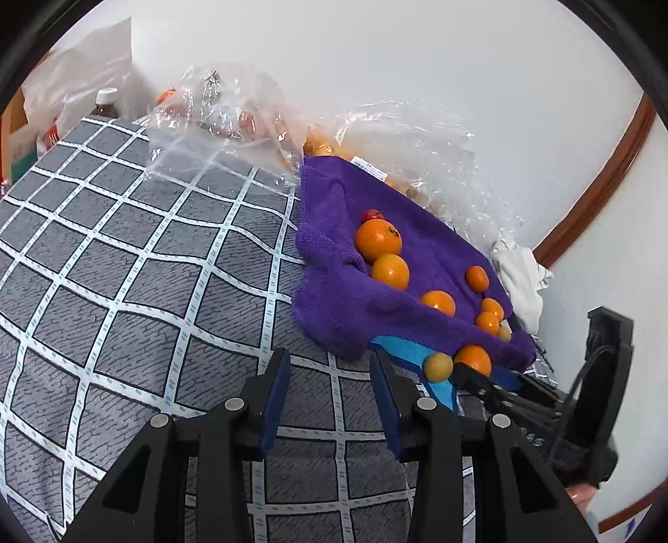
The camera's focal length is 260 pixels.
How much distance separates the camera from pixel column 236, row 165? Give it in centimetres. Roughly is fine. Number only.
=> 21
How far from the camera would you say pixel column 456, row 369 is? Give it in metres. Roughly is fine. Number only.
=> 0.19
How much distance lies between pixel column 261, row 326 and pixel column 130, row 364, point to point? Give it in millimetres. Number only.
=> 73
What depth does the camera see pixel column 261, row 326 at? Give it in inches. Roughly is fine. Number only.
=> 5
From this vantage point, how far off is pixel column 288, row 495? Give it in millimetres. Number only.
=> 86
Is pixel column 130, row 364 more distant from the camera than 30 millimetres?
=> Yes
